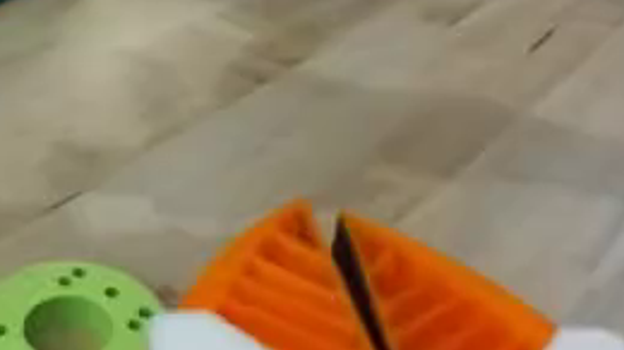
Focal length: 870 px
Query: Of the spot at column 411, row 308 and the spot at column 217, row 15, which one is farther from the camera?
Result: The spot at column 217, row 15
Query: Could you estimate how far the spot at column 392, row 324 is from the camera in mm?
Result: 152 millimeters
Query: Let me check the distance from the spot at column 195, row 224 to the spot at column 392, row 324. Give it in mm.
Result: 313 millimeters
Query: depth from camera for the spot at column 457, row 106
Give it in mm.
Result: 602 millimeters
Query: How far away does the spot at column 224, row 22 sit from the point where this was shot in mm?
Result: 654 millimeters
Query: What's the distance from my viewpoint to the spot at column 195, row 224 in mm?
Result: 456 millimeters
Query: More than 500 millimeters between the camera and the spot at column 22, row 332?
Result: No
